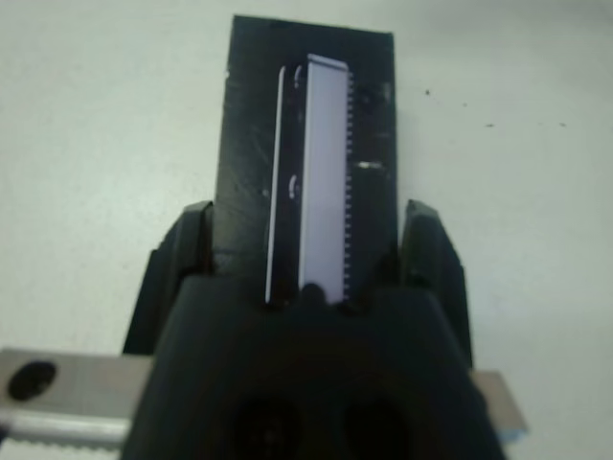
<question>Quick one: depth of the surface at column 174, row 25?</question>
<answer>13.4 centimetres</answer>
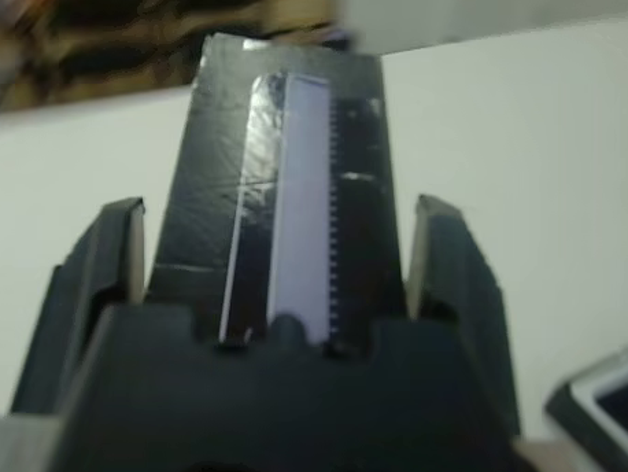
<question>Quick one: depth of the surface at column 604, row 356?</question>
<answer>24.8 centimetres</answer>
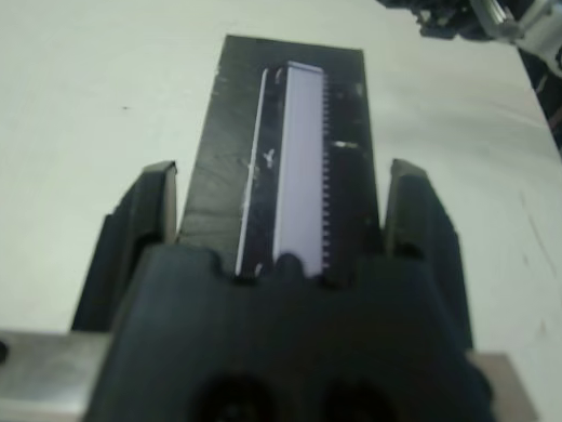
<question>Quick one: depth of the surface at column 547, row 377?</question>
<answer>19.7 centimetres</answer>
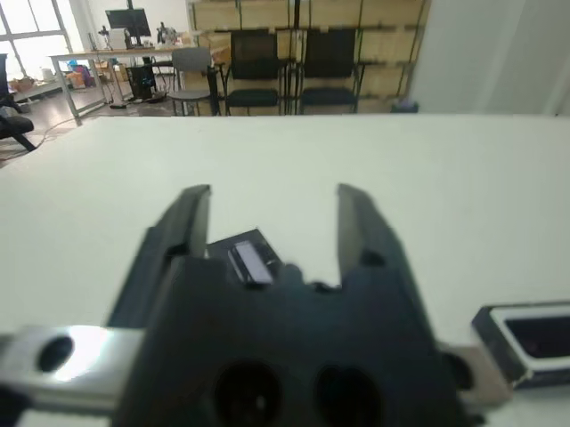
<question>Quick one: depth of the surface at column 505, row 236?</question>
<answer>30.9 centimetres</answer>
